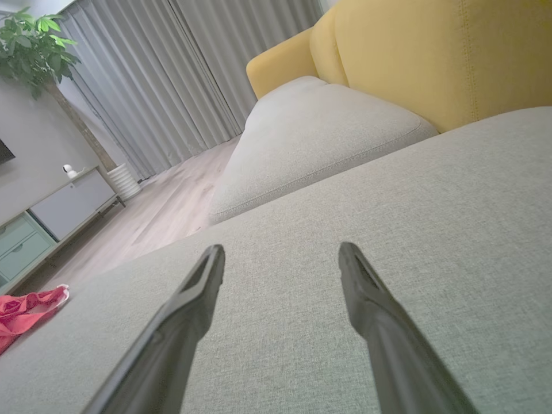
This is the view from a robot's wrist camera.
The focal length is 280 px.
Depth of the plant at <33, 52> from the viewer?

2.65 meters

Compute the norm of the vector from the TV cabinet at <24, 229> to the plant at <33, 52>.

1.79 meters

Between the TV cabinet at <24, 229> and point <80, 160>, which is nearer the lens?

the TV cabinet at <24, 229>

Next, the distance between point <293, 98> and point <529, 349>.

1.50 meters

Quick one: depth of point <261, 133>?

1.03 meters

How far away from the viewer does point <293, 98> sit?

1.50 meters

